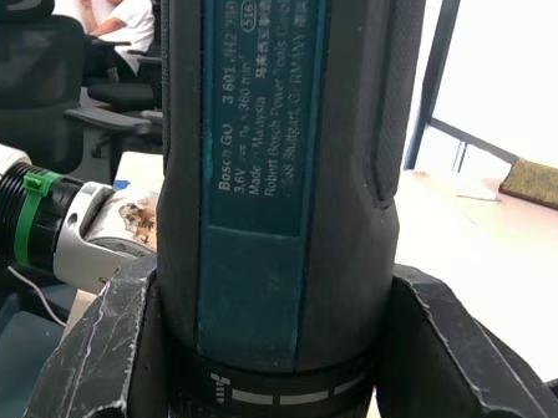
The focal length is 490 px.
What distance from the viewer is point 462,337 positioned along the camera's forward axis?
0.066 meters

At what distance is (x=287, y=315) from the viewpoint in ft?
0.220

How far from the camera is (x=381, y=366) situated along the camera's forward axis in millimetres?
82

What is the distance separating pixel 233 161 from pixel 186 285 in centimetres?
2.0

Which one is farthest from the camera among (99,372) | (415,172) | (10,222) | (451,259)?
(415,172)

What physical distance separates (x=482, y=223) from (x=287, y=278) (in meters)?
0.529

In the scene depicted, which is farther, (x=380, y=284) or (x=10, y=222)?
(x=10, y=222)

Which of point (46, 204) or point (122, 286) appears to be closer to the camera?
point (122, 286)

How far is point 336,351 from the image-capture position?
0.235 ft

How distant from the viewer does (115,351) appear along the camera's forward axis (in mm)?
60

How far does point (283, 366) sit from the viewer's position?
0.231 feet

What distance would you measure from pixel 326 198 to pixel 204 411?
0.132ft

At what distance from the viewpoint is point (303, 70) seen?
59mm

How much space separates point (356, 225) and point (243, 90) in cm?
2.3

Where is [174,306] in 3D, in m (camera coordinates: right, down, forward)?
(-0.015, 0.015, 0.071)

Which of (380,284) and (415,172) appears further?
(415,172)

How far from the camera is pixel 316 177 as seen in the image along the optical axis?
0.202 ft

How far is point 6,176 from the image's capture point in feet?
0.780

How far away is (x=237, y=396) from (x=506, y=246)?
18.67 inches

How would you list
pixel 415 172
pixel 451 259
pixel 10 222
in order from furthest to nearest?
pixel 415 172
pixel 451 259
pixel 10 222

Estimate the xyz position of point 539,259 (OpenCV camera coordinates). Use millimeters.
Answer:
(238, 47, 473)

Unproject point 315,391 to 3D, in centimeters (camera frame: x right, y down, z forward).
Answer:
(0.5, 2.7, 7.3)
